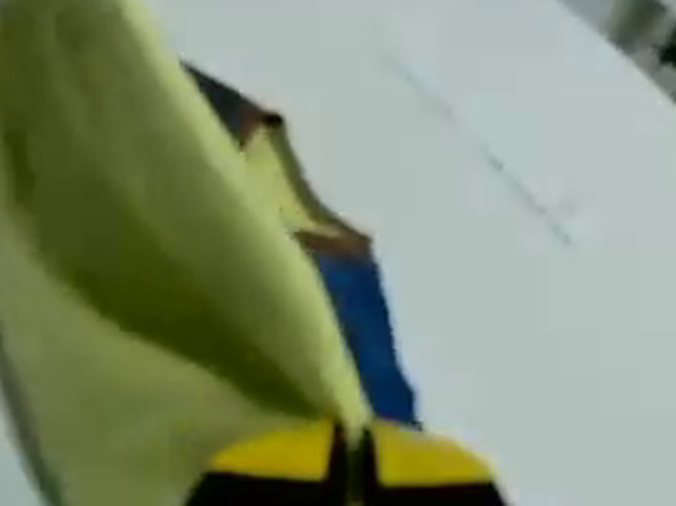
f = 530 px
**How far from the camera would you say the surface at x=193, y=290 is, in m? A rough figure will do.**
~0.16 meters

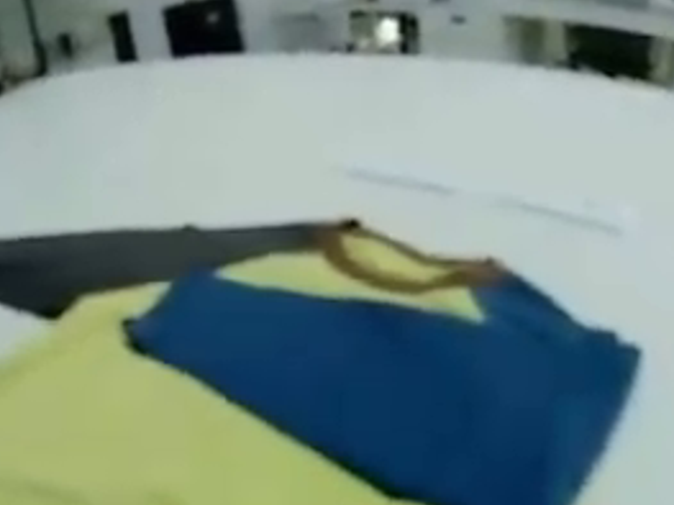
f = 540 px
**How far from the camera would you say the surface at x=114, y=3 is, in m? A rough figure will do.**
~3.03 meters

